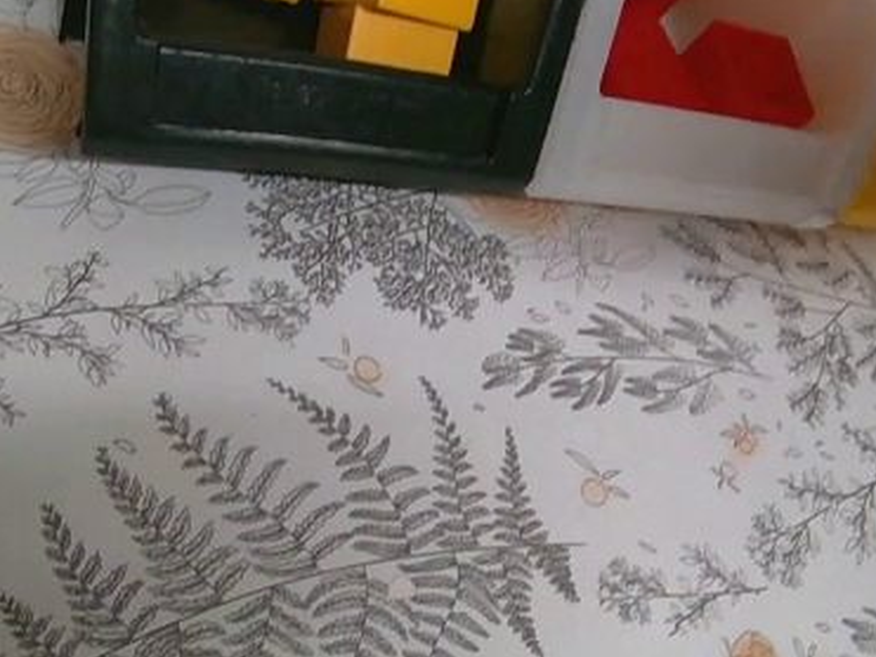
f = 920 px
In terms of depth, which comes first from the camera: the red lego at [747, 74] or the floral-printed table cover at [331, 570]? floral-printed table cover
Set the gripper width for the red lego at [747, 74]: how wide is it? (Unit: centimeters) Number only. 4.1
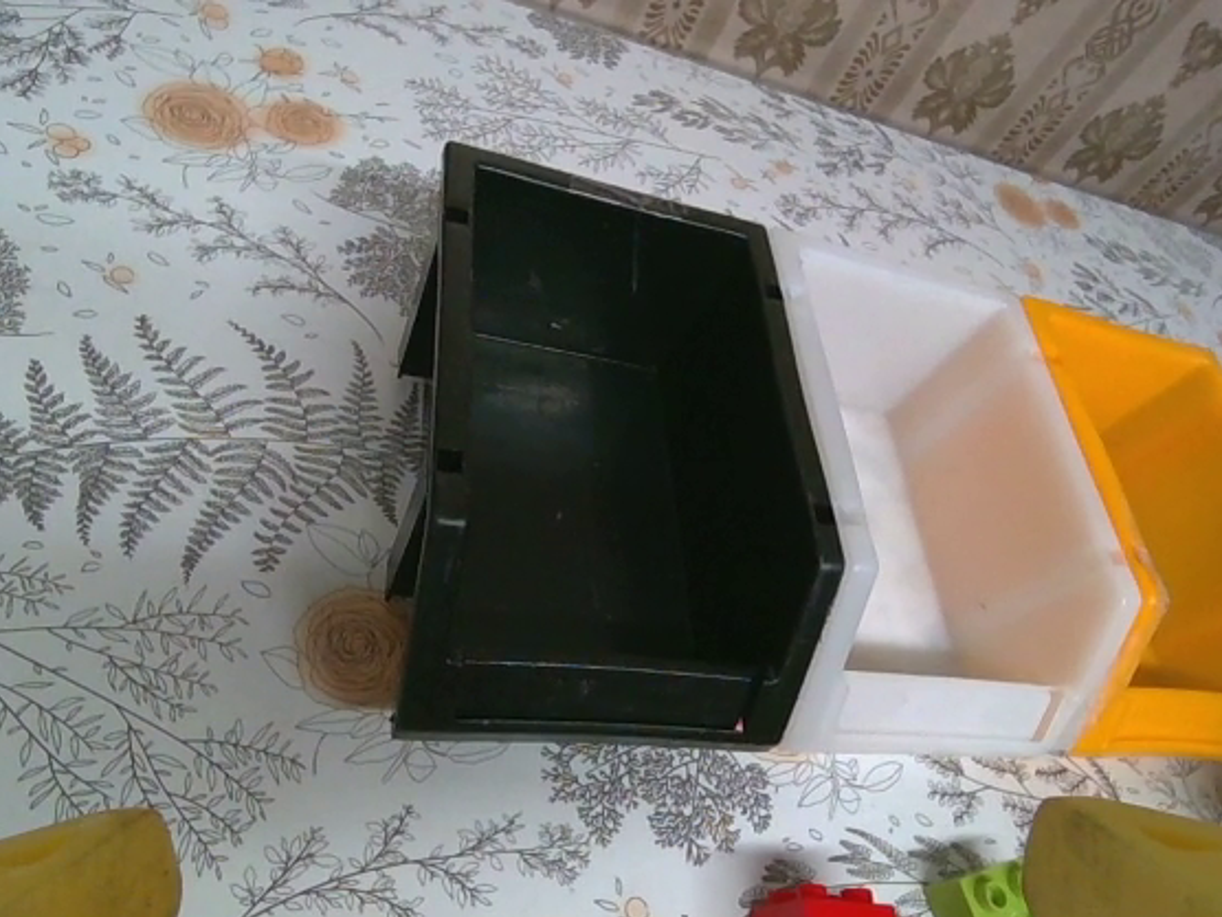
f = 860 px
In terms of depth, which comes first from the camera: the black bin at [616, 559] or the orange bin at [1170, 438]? black bin
